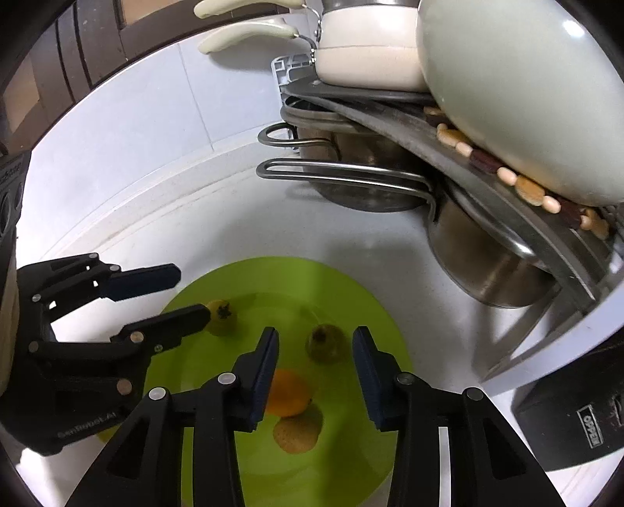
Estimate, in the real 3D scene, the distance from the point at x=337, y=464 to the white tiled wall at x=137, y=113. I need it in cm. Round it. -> ~46 centimetres.
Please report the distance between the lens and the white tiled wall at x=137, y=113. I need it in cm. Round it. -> ~22 centimetres.
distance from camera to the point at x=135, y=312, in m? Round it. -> ~0.22 metres.
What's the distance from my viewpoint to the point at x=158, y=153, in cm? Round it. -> ~29 centimetres.
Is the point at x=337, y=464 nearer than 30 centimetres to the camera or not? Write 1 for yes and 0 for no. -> 1
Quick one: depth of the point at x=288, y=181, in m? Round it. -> ~0.32 metres.
